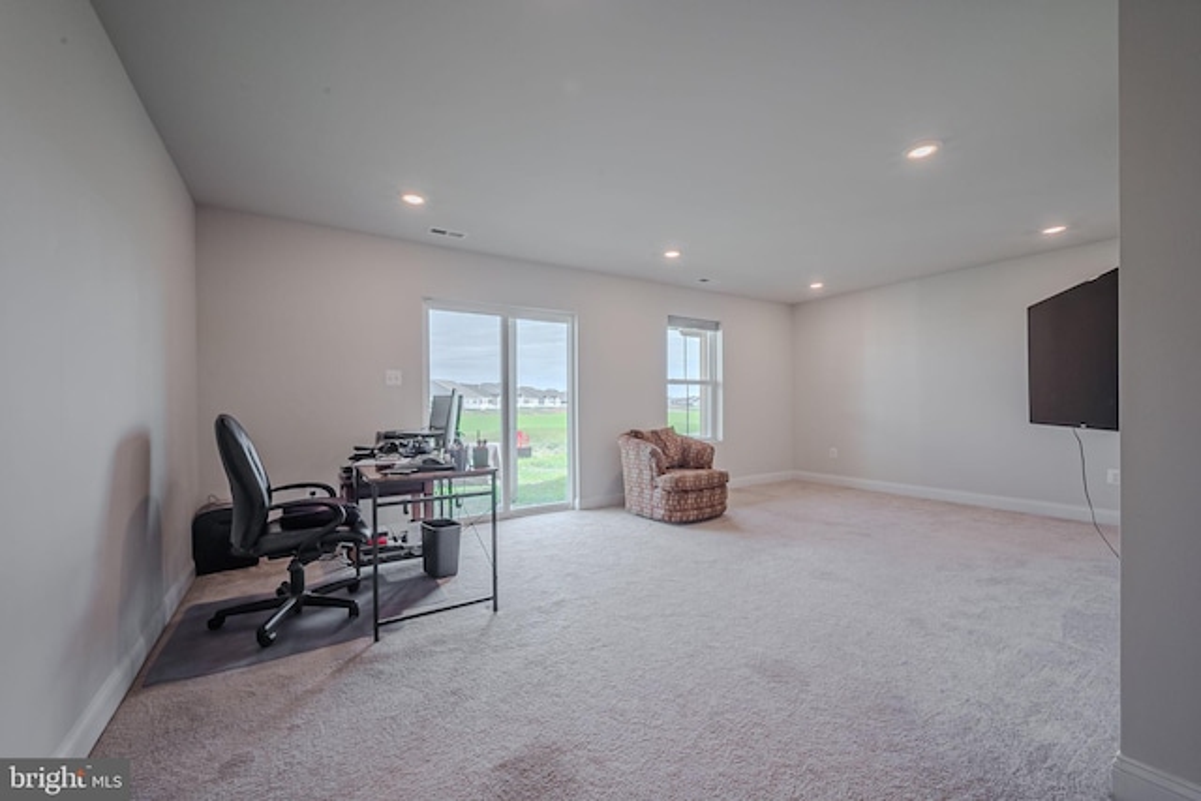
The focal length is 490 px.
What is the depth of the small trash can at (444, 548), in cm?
327.0
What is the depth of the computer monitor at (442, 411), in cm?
360.4
